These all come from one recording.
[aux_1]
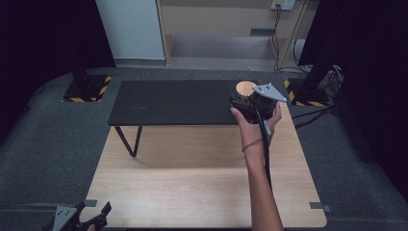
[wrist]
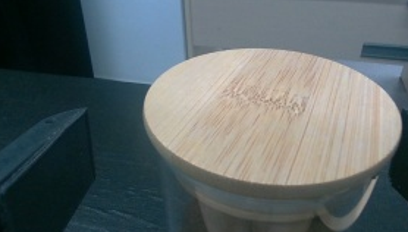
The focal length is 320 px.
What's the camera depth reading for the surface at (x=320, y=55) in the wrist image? 139.7 centimeters
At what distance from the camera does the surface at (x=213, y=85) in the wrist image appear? 11.4 centimeters
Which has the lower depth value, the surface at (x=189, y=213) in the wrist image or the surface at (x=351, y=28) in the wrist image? the surface at (x=189, y=213) in the wrist image
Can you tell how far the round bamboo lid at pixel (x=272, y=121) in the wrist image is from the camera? 9.6 centimeters
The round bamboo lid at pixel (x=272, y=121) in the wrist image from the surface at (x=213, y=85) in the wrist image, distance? 2.8 centimeters
